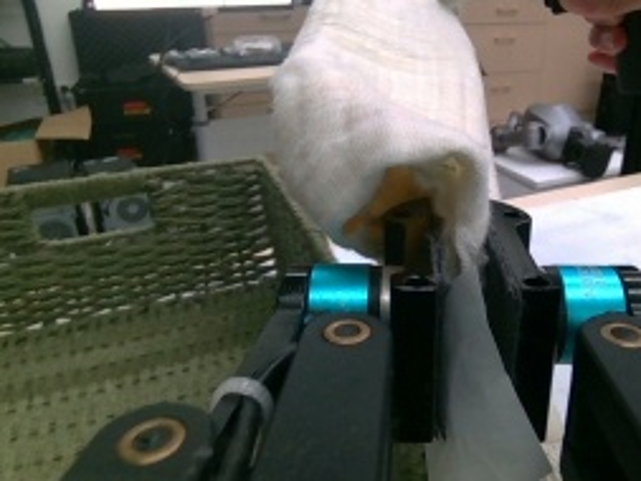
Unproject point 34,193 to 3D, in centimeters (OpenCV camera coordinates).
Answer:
(-19.8, -3.4, 41.5)

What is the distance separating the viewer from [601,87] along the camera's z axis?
3.202 m

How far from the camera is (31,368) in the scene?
1.362 ft

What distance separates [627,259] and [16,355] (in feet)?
1.725

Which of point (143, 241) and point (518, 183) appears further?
point (518, 183)

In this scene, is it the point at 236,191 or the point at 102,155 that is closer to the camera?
the point at 236,191

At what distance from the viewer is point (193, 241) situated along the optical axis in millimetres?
462

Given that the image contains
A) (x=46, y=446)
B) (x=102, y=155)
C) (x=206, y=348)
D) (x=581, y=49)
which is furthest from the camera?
(x=581, y=49)

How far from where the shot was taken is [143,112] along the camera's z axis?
2.727m

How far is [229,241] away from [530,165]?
239.6cm

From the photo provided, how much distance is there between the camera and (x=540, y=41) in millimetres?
2975

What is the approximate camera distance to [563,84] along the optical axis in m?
3.136

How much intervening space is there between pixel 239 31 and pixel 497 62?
4.676ft

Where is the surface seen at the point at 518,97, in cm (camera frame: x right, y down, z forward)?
(116.4, -84.4, 308.7)

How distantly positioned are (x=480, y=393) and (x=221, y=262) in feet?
1.317

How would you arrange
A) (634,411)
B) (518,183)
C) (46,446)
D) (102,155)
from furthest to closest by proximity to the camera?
(102,155) → (518,183) → (46,446) → (634,411)

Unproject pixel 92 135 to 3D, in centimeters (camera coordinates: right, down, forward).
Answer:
(-107.1, -50.5, 277.6)

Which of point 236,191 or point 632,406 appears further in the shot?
point 236,191

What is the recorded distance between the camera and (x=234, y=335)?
42.8cm

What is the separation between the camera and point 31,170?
5.821ft

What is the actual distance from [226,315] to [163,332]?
4.8 centimetres

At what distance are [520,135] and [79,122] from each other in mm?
2050

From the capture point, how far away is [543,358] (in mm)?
82
